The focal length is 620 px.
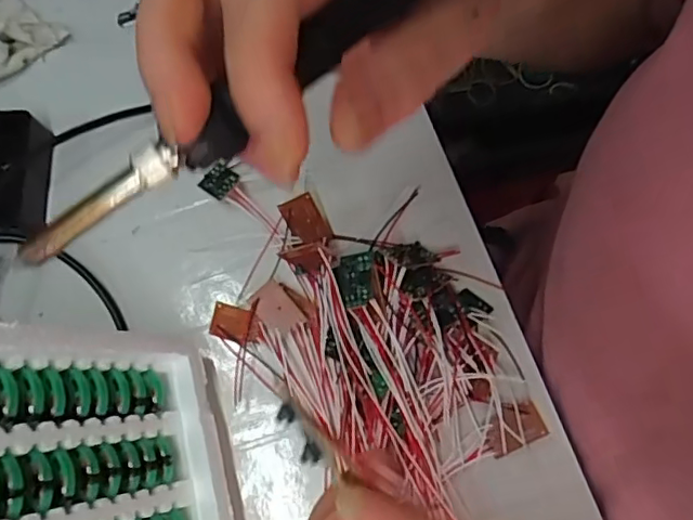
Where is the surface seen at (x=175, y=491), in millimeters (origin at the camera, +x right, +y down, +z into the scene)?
(-78, 106, 271)

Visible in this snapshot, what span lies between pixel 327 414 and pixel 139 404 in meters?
0.092

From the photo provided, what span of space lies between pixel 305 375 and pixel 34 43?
26.2 cm

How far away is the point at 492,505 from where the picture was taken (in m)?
0.295

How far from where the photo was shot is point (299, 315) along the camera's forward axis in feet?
1.047

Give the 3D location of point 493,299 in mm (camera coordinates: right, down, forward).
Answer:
(77, 22, 329)

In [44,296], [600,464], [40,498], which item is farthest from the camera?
[44,296]

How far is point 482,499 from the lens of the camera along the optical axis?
11.69 inches

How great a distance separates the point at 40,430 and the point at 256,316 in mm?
120

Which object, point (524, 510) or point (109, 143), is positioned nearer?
point (524, 510)

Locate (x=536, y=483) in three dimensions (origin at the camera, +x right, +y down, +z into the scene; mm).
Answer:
(92, 110, 302)

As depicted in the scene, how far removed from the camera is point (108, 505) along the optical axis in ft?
0.792

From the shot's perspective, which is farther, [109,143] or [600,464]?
[109,143]

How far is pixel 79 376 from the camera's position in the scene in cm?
25.4

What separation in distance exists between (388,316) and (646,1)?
21.3cm

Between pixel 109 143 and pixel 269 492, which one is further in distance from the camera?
pixel 109 143

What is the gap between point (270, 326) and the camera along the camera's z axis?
1.042ft

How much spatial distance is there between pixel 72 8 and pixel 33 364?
0.263 metres

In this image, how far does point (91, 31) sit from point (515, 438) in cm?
35.2

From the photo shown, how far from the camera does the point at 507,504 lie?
0.296 m

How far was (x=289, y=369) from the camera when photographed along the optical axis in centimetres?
31.2

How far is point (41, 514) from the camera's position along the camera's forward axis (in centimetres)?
21.7

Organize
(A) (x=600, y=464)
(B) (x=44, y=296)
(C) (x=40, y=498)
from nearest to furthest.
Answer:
(C) (x=40, y=498) → (A) (x=600, y=464) → (B) (x=44, y=296)
